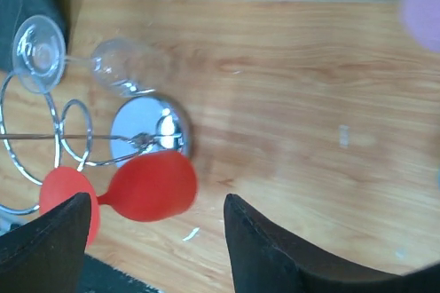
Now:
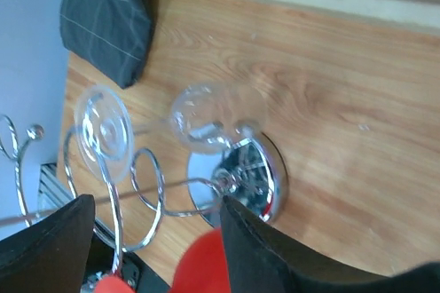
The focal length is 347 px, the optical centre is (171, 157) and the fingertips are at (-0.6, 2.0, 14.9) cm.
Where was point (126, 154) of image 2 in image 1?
[56, 73]
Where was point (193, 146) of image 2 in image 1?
[113, 91]
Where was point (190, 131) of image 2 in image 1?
[109, 75]
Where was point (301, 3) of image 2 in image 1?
out of view
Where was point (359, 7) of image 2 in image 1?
out of view
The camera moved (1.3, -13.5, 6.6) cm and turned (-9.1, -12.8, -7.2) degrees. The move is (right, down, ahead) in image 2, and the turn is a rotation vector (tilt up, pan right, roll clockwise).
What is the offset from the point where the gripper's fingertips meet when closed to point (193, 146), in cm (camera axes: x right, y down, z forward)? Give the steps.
Same point in image 1: (113, 91)
Lens distortion: small
Without the rotation = (113, 91) rotated by (9.1, 12.8, 7.2) degrees = (203, 30)
Disparity in y = 30 - 146 = -116 px
Pixels from centre = 30 - 157 = -127 px
Depth = (focal length × move down - pixels from centre × move ahead) / disparity = (347 × (-13.5) - (-127) × 6.6) / (-116) = (-4684.5 - (-838.2)) / (-116) = -3846.3 / (-116) = 33.2 cm
Right of the camera = (x - centre x) × depth / focal length = (193 - 171) × 33.2 / 347 = 2.1 cm
Down from the camera = (y - centre y) × depth / focal length = (146 - 157) × 33.2 / 347 = -1.1 cm
From the fingertips = (right, down, depth) - fingertips = (2.1, -1.1, 33.2) - (-0.6, 2.0, 14.9) = (2.7, -3.1, 18.3) cm
Between the fingers? no
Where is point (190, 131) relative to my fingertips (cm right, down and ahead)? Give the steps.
Same point in image 1: (109, 75)
Lens distortion: small
Without the rotation = (109, 75) rotated by (9.1, 12.8, 7.2) degrees = (201, 13)
Disparity in y = 13 - 131 = -118 px
Pixels from centre = 13 - 157 = -144 px
Depth = (focal length × move down - pixels from centre × move ahead) / disparity = (347 × (-13.5) - (-144) × 6.6) / (-118) = (-4684.5 - (-950.4)) / (-118) = -3734.1 / (-118) = 31.6 cm
Right of the camera = (x - centre x) × depth / focal length = (190 - 171) × 31.6 / 347 = 1.7 cm
Down from the camera = (y - centre y) × depth / focal length = (131 - 157) × 31.6 / 347 = -2.4 cm
From the fingertips = (right, down, depth) - fingertips = (1.7, -2.4, 31.6) - (-0.6, 2.0, 14.9) = (2.3, -4.4, 16.7) cm
Between the fingers? no
